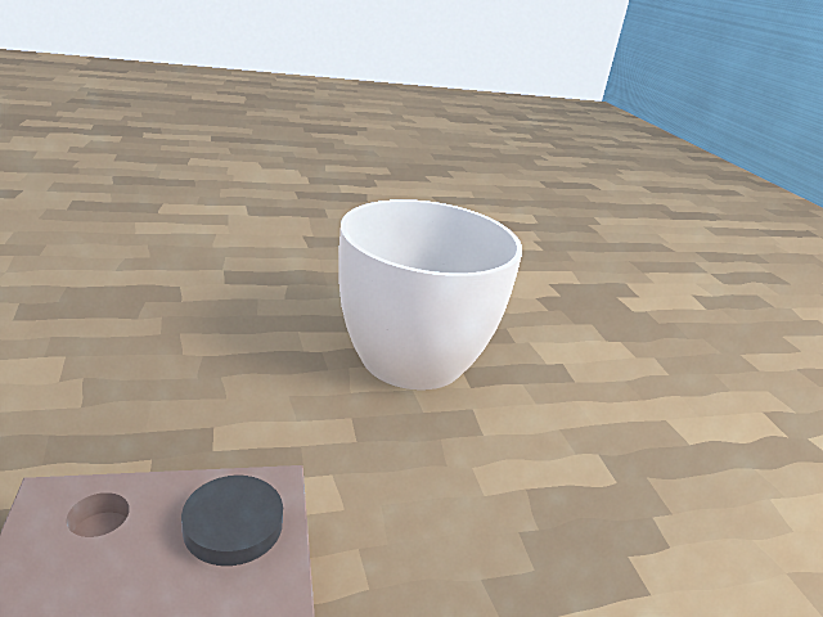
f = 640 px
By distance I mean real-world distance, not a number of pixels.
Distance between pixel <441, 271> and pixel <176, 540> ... 0.195 meters
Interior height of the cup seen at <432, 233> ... 0.066 meters
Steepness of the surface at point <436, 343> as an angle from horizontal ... 79 degrees
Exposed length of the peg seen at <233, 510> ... 0.006 meters
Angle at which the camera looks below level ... 30 degrees
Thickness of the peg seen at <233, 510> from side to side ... 0.030 meters
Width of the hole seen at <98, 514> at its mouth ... 0.017 meters
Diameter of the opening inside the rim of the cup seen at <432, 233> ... 0.078 meters
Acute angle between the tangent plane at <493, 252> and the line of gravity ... 2 degrees
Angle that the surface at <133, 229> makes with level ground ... 0 degrees
